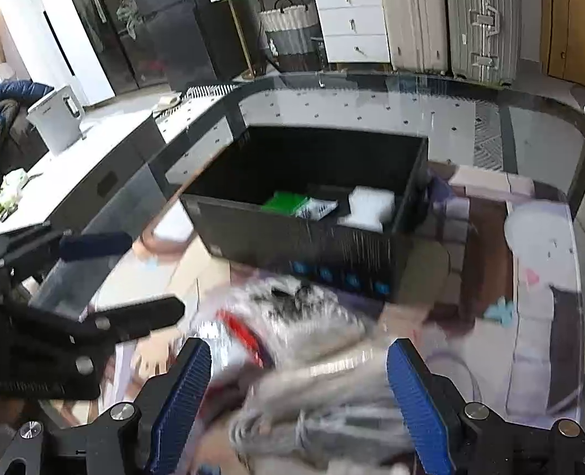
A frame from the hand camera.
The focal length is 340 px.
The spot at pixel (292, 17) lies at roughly five feet from the camera.
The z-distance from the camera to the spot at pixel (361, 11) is four feet.
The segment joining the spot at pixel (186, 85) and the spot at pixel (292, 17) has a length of three feet.
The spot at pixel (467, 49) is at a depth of four feet.
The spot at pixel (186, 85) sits seven feet from the camera.
